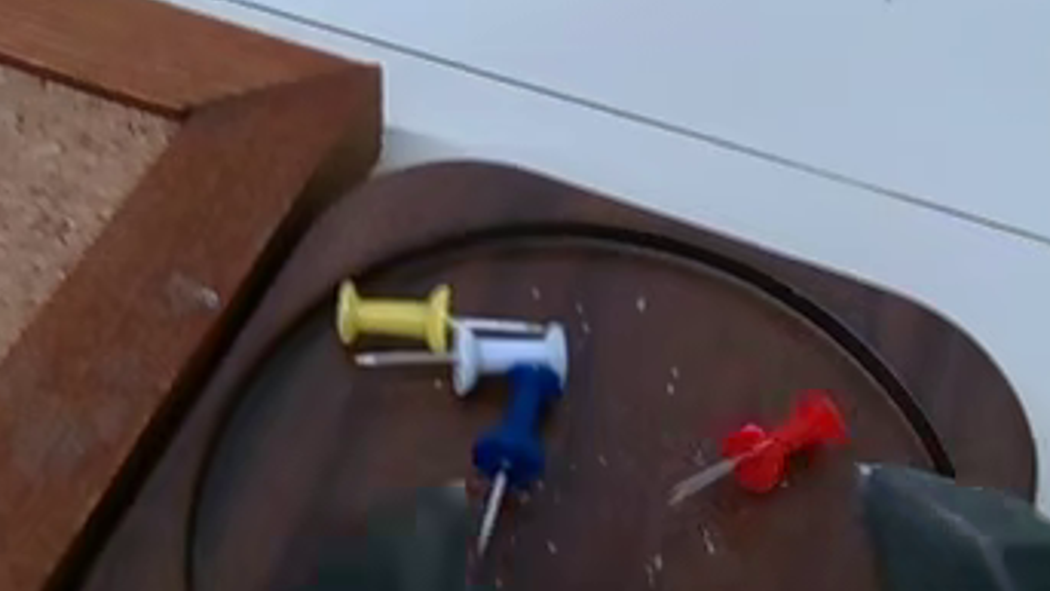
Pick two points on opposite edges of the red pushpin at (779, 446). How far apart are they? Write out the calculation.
True size: about 2.3 cm
Edge pixels: (668, 502), (840, 416)
Size in the image = sqrt((840 - 668)^2 + (502 - 416)^2) = 192 px
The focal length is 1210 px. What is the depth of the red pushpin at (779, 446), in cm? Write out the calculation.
Depth = focal length * true size / size in the image = 1210 * 2.3 / 192 = 14.5 cm
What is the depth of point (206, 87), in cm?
15.8
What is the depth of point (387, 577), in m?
0.078
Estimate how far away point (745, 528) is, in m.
0.138
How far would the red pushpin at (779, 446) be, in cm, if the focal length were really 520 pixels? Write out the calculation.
Depth = focal length * true size / size in the image = 520 * 2.3 / 192 = 6.2 cm
